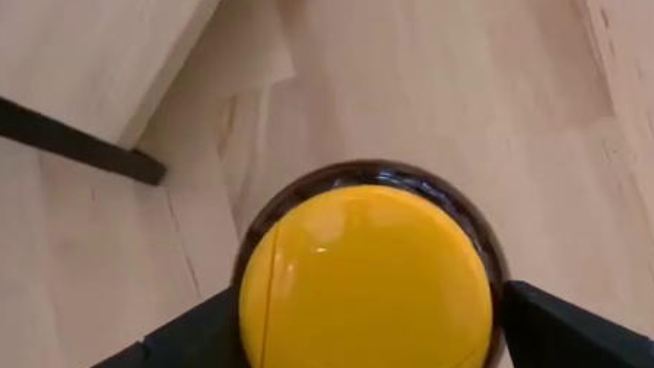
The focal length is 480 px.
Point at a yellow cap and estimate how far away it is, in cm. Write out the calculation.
Pixel: (365, 288)
Endpoints: (241, 313), (491, 313)
Span in the image = 491 − 241 = 250 px
Actual span ≈ 4.5 cm
Distance from the camera = focal length × actual span ÷ span in the image = 480 × 4.5 ÷ 250 = 8.6 cm
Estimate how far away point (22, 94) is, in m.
0.188
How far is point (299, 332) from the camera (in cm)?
8.3
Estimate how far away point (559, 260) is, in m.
0.208
